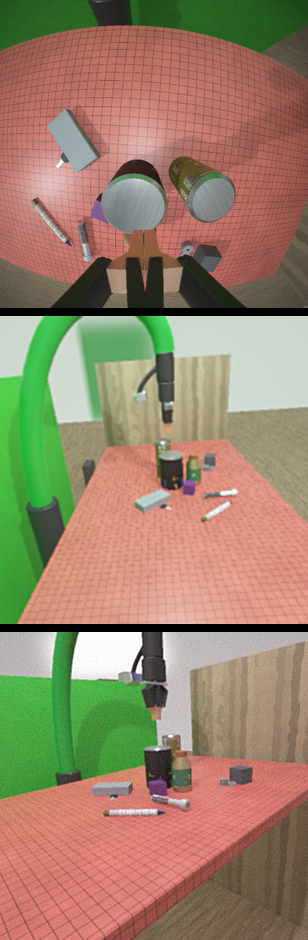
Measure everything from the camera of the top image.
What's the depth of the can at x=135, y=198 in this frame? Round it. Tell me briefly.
17cm from the camera.

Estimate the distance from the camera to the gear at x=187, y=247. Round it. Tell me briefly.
It's about 28cm away.

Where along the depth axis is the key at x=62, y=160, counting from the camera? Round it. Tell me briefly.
That's 26cm.

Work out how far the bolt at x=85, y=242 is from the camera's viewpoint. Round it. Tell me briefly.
The camera is 27cm from the bolt at x=85, y=242.

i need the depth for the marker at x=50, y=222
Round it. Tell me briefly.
I'd say 27cm.

